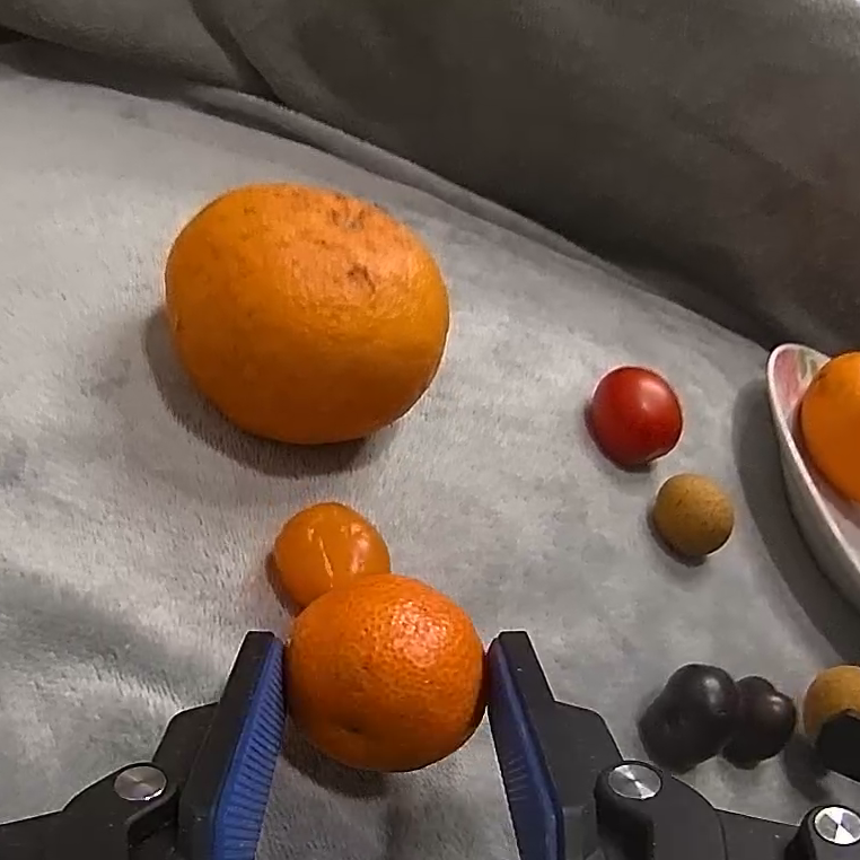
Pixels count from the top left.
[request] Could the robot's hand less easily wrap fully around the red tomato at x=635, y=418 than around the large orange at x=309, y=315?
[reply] No
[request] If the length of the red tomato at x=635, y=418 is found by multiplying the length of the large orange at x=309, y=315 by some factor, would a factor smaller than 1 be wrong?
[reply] No
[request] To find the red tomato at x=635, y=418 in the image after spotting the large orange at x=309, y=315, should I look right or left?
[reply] Right
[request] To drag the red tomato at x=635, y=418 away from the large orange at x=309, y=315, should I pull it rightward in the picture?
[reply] Yes
